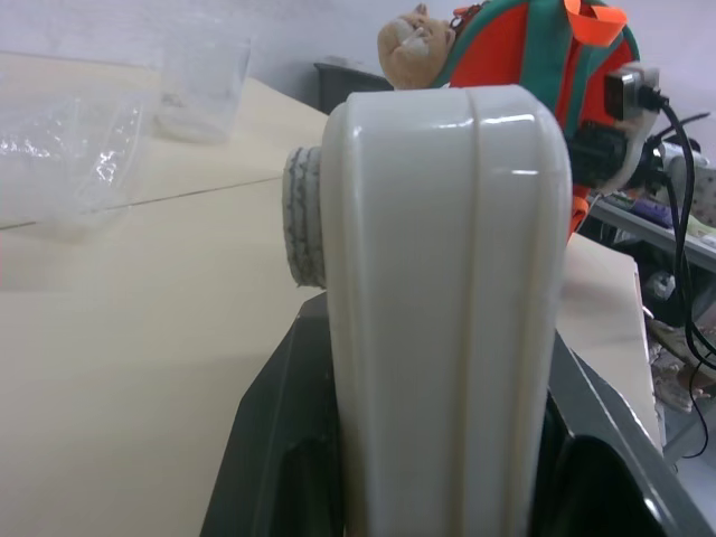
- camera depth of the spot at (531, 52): 40.0 cm.
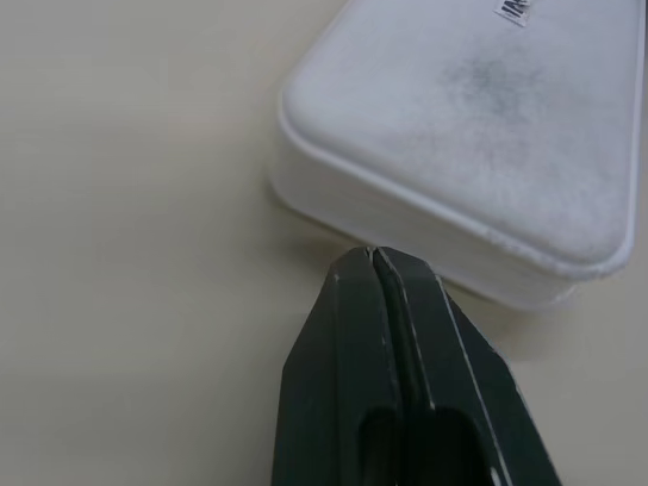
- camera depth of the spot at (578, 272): 9.0 cm.
